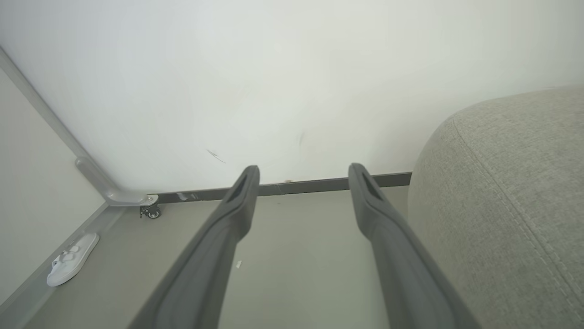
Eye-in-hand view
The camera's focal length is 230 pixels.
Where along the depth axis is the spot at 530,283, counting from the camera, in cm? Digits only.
14.0
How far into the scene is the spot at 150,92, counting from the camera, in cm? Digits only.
56.0
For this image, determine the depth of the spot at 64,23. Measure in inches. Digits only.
18.9
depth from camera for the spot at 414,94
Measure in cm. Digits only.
47.8
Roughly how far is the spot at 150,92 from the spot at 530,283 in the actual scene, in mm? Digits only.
709
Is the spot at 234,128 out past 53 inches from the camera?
nope
